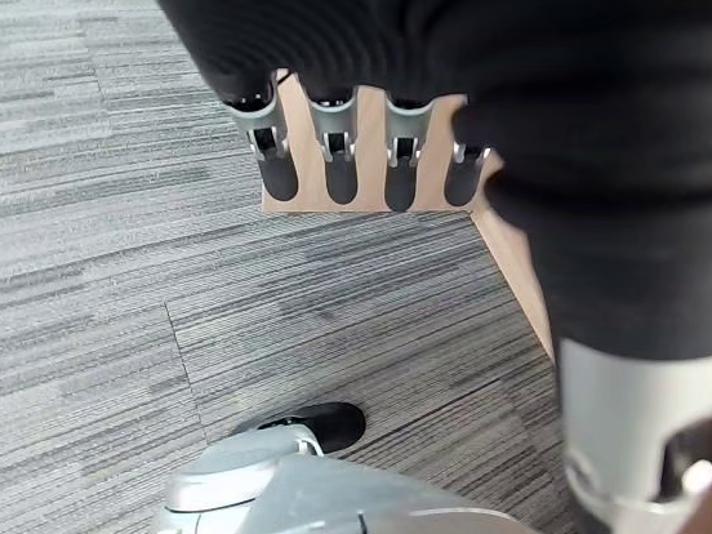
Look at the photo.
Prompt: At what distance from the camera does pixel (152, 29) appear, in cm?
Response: 68.8 cm

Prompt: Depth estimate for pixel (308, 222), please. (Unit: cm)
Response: 60.1 cm

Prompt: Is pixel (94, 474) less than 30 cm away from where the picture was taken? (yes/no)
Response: no

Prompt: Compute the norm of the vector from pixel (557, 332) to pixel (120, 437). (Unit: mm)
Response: 503 mm

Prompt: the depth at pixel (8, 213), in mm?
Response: 506 mm

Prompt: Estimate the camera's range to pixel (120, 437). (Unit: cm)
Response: 43.8 cm

